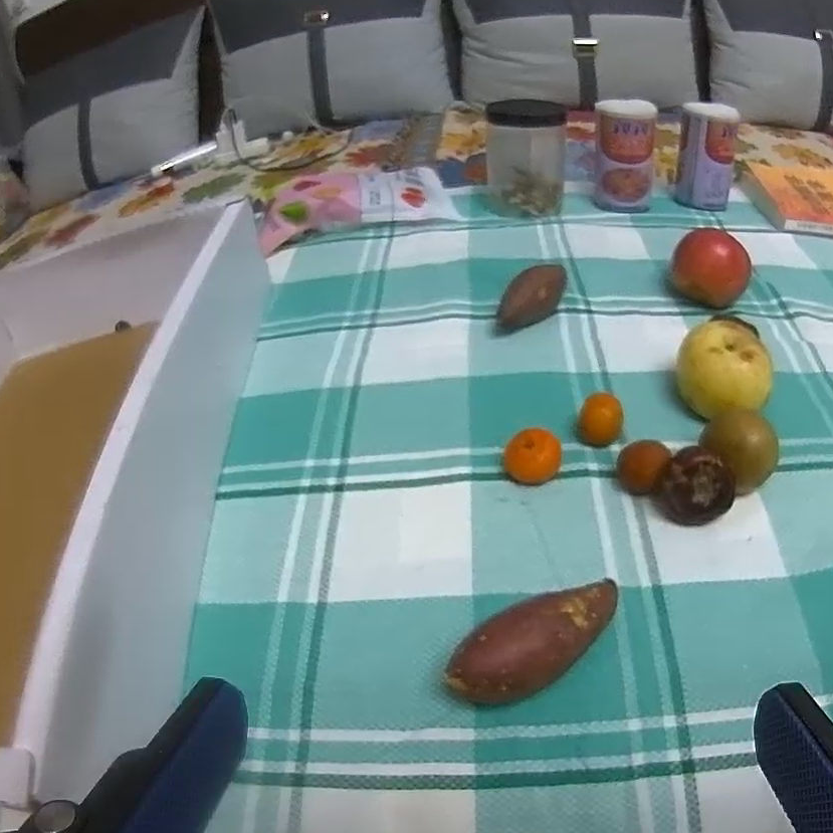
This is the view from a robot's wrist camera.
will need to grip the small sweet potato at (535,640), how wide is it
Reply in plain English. roughly 37mm
